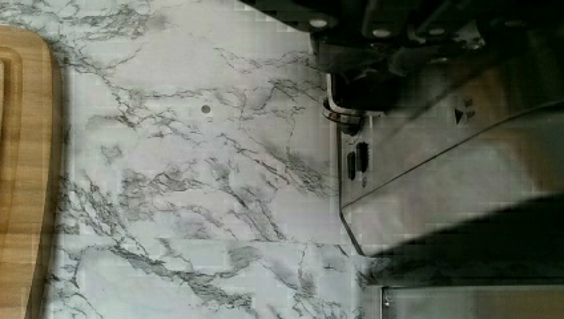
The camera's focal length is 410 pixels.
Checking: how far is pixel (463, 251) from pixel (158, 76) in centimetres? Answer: 23.7
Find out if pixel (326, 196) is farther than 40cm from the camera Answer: nope
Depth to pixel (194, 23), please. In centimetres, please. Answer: 29.2
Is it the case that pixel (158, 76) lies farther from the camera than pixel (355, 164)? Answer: yep
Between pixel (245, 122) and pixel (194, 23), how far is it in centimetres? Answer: 8.3
